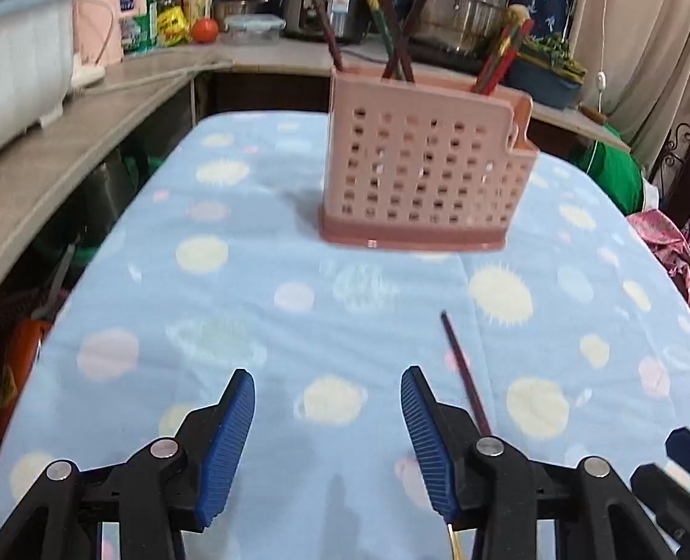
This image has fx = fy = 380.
1. Find how much deeper the surface at [180, 163] is than the surface at [171, 228] in this image.
about 8.8 cm
2. Which one is closer up, the surface at [567, 7] or the surface at [608, 402]?
the surface at [608, 402]
3. how far away is the surface at [608, 402] from the surface at [171, 228]
about 40.5 cm
4. Note to self: check how much farther the surface at [80, 306] is from the camera than the surface at [284, 442].
about 4.1 cm
